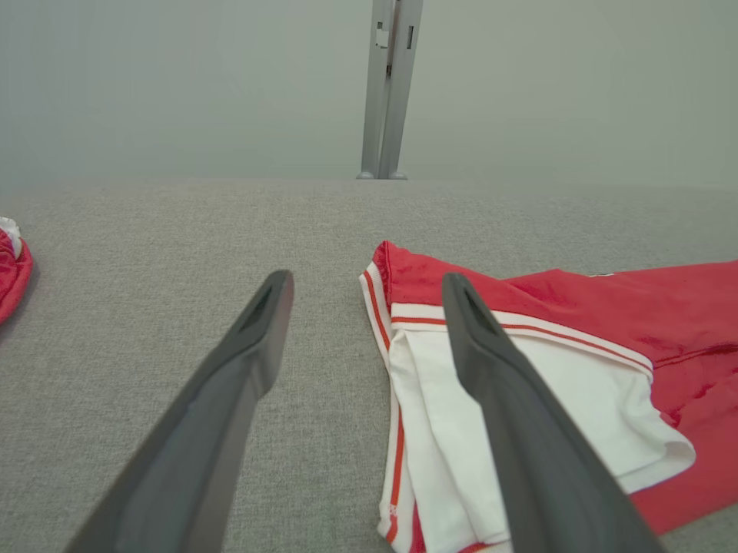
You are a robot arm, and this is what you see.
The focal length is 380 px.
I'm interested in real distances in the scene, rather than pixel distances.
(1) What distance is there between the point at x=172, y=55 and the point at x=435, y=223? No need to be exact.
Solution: About 537mm apart.
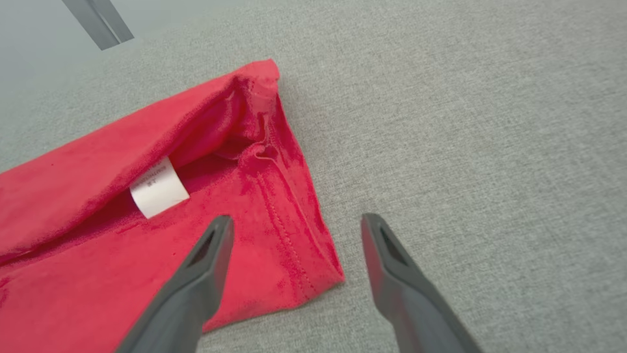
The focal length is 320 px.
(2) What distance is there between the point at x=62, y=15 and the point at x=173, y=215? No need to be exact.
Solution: About 655mm apart.
